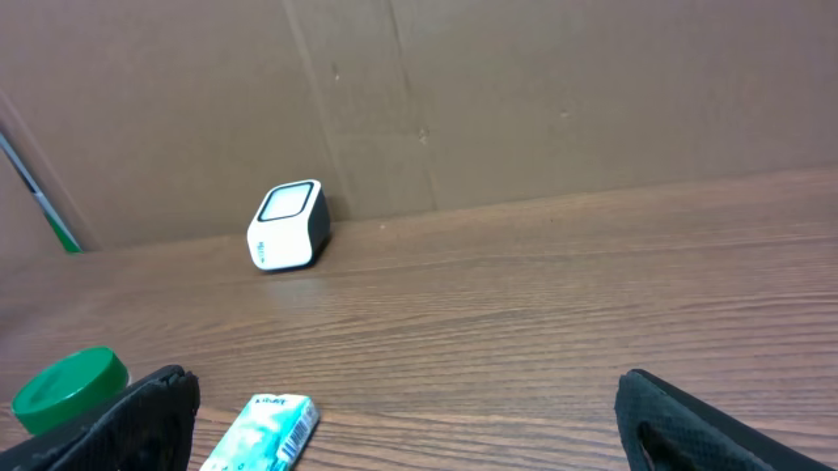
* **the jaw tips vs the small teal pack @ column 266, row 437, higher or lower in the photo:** higher
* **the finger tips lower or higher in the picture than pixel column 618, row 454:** higher
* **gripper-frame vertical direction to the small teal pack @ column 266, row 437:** down
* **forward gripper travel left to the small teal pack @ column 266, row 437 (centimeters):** 13.7
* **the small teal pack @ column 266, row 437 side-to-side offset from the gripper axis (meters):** left 0.105
